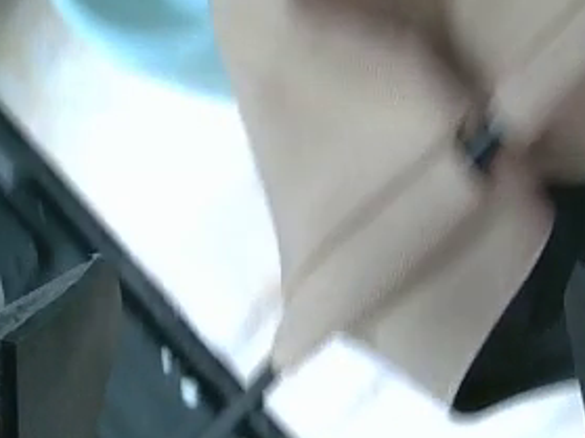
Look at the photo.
Between the spot at pixel (x=128, y=187) and the spot at pixel (x=384, y=122), the one lying at greater depth is the spot at pixel (x=128, y=187).
Of the spot at pixel (x=445, y=187) and the spot at pixel (x=95, y=57), the camera is closer to the spot at pixel (x=445, y=187).
The depth at the spot at pixel (x=9, y=399) is 107 millimetres.
The depth at the spot at pixel (x=456, y=149) is 175 millimetres.
The distance from the camera to the spot at pixel (x=235, y=319) is 363 millimetres.
Measured point to point, the spot at pixel (x=9, y=399) and the spot at pixel (x=235, y=319) are 257 millimetres apart.
